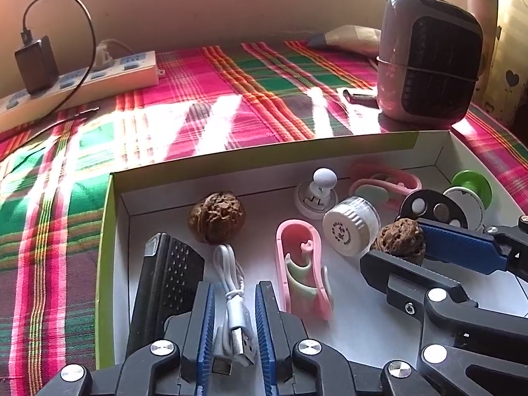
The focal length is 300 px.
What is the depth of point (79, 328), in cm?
12.7
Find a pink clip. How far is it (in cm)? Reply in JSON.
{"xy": [304, 284], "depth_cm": 12.8}
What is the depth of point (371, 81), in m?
0.324
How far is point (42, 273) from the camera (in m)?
0.149
